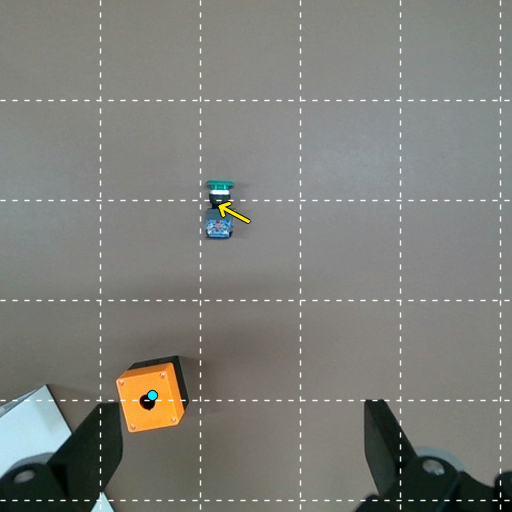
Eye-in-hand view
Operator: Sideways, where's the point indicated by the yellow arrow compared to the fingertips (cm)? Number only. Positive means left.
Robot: +5.4
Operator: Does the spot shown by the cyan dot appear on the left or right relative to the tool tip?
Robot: left
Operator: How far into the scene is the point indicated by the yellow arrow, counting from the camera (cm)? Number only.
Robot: 57.1
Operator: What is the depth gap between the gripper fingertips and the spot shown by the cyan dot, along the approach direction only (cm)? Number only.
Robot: 37.6
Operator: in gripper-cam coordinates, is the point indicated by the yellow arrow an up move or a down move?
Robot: up
